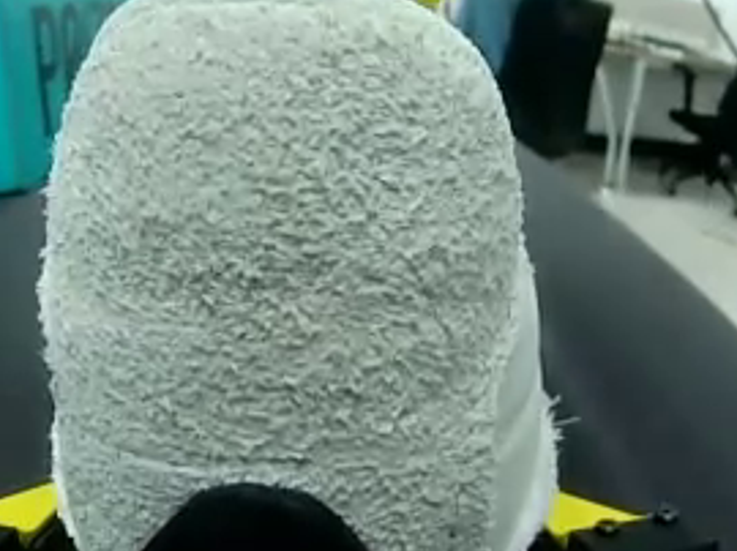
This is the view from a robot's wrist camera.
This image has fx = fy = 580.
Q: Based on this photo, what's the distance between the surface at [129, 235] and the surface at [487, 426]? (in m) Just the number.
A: 0.049
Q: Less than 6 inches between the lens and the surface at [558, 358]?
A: No.
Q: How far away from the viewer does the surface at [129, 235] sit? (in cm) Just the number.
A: 6.1
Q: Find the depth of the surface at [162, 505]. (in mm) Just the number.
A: 63
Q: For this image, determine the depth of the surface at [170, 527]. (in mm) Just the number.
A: 60
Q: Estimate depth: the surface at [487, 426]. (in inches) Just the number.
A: 2.8
